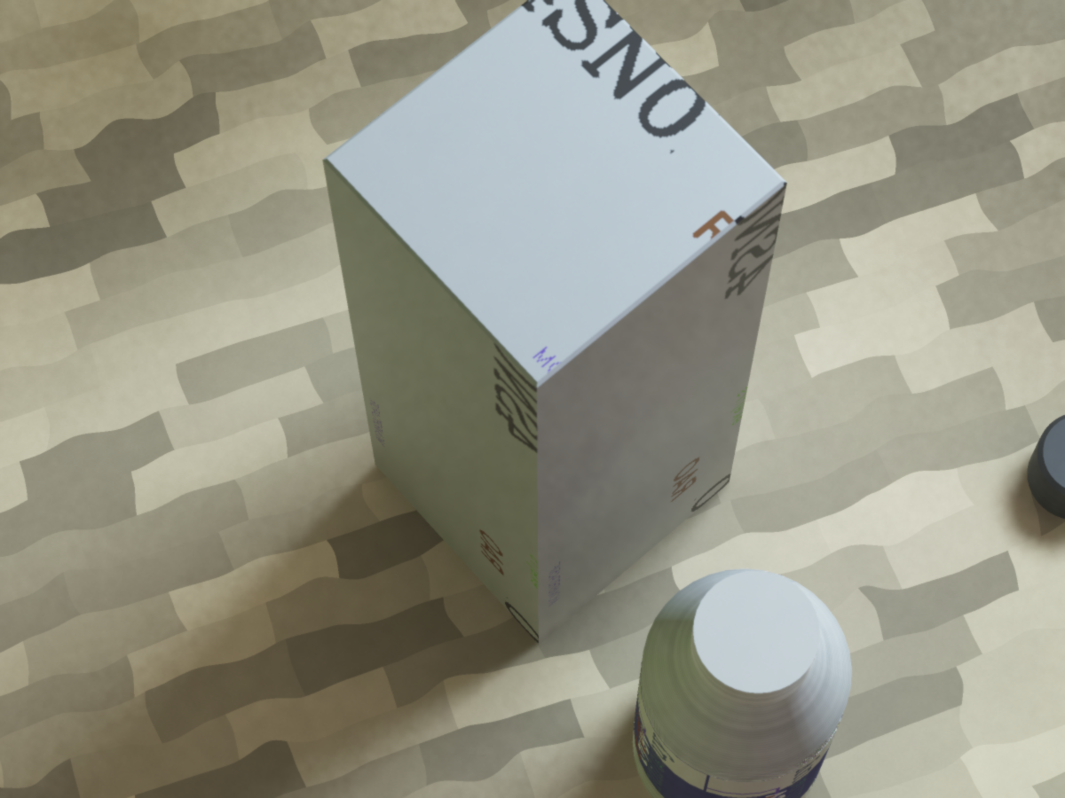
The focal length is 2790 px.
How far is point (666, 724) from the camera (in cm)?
68.6
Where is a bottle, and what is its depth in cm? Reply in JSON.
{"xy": [739, 689], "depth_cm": 65.5}
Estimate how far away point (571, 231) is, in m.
0.60
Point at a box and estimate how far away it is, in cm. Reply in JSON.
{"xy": [554, 300], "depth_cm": 59.2}
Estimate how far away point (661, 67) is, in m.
0.61
